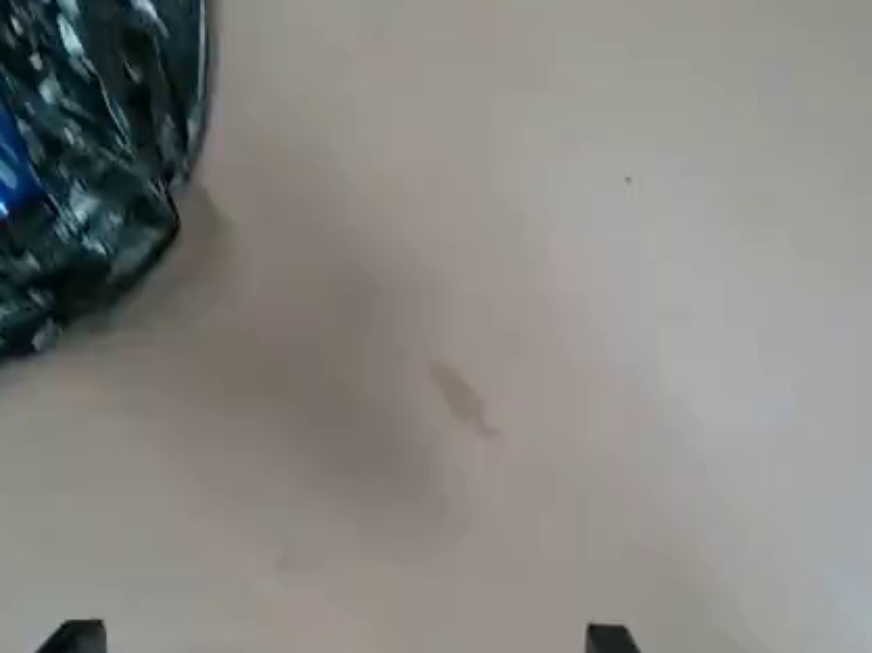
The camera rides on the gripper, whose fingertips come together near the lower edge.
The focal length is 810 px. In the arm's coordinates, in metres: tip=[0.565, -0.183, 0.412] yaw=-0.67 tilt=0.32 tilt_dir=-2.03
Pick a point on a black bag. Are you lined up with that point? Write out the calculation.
Black bag: at (38, 215)
Spot straight below the gripper: (346, 181)
Offset right in the picture ≈ -0.194 m
Offset up in the picture ≈ -0.012 m
Picture right, in the arm's axes = (cos(yaw), sin(yaw)) = (cos(-0.67), sin(-0.67)) = (0.784, -0.621)
Picture up, in the arm's axes = (-sin(yaw), cos(yaw)) = (0.621, 0.784)
Move = offset right × picture right + offset up × picture up = -0.194 × (0.784, -0.621) + (-0.012) × (0.621, 0.784) = (-0.160, 0.111) m
New position = tip + move = (0.565, -0.183) + (-0.160, 0.111) = (0.405, -0.072) m
Distance to move = √((-0.160)² + 0.111²) = 0.195 m
Lined up (within 0.02 m)? 0.195 ≥ 0.02, so no
